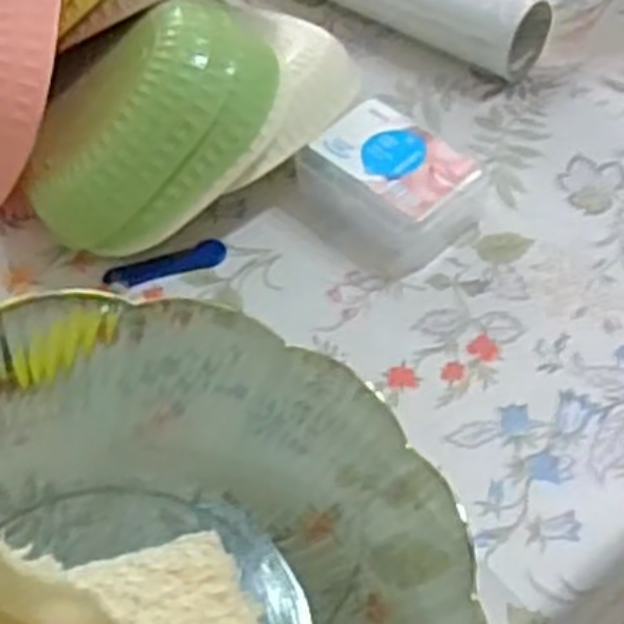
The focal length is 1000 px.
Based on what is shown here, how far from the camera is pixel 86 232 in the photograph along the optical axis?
19.65 inches

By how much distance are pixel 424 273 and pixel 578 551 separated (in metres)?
0.161

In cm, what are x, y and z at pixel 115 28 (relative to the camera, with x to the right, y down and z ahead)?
(-9.7, -14.0, 49.9)

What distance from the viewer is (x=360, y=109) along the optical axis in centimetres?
52.6

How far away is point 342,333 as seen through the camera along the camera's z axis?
0.478 metres

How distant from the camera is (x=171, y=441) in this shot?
0.457 m

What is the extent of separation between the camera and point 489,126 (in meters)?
0.560

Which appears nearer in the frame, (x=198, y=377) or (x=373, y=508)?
(x=373, y=508)

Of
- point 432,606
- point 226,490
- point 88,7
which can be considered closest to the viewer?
point 432,606

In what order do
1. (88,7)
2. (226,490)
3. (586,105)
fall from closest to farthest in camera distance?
(226,490)
(88,7)
(586,105)

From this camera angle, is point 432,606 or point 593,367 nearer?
point 432,606

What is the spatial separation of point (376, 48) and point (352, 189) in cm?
15.1

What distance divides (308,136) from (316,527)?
0.673 feet

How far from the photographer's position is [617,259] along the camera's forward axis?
0.490 meters

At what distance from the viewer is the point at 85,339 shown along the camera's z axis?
46.9 cm

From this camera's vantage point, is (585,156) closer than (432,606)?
No

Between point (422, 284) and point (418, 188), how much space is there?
1.86 inches

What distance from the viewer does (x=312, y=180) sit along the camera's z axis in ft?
1.712

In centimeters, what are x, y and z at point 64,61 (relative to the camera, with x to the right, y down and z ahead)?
(-12.4, -12.5, 50.7)

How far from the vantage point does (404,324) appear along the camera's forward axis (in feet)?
1.573

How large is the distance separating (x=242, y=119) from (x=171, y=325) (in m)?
0.103

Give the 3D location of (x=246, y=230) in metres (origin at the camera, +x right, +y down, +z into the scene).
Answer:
(-0.034, -0.043, 0.530)

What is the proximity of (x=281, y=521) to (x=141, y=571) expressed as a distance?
68 mm
